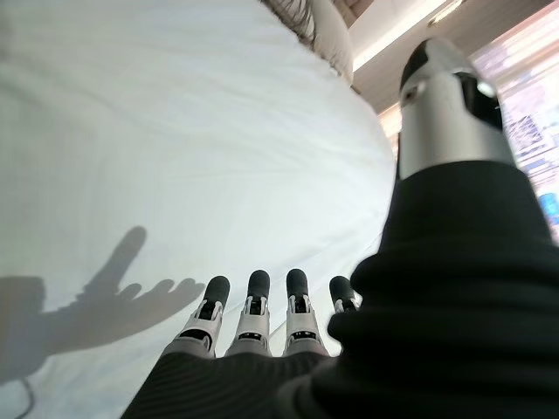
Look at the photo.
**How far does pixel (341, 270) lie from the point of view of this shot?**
42.7 cm.

